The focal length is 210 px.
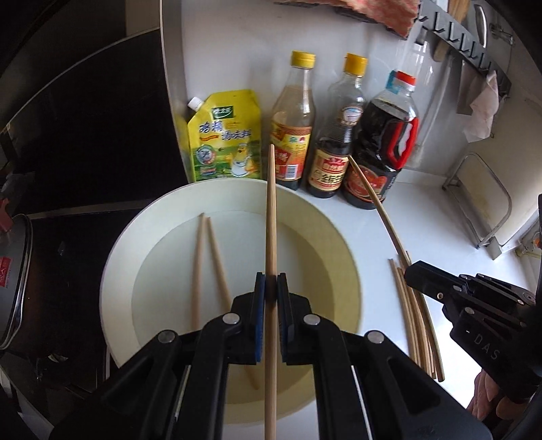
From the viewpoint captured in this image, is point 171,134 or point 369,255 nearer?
point 171,134

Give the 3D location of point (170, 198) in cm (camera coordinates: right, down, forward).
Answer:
(-13.6, -3.8, 25.8)

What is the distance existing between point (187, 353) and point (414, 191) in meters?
0.561

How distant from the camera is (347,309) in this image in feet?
0.674

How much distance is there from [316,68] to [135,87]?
0.272 metres

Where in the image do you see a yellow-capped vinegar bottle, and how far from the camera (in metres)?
(293, 125), 0.273 metres

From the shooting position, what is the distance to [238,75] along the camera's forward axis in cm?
26.2

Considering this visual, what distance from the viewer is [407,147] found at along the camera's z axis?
0.256 m

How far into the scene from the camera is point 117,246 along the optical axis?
0.664 feet

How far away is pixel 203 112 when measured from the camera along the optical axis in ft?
0.958

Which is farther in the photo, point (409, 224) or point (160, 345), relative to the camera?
point (409, 224)

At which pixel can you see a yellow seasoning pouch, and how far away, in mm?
(225,142), 332 mm

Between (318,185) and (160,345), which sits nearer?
(160,345)

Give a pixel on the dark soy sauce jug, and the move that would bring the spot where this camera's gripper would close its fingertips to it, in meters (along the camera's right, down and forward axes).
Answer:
[382,149], offset (0.180, -0.159, 0.150)

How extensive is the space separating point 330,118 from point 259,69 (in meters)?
0.137

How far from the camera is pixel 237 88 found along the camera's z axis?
0.919ft

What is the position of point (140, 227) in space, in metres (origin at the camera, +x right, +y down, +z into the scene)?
(-0.172, 0.001, 0.235)

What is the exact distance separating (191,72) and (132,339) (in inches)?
15.13

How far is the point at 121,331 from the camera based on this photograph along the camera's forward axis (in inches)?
6.53

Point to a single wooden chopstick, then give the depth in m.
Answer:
(271, 216), 0.155 m

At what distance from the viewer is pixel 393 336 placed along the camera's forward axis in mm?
230

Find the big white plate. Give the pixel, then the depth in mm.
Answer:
[325, 223], 250 mm
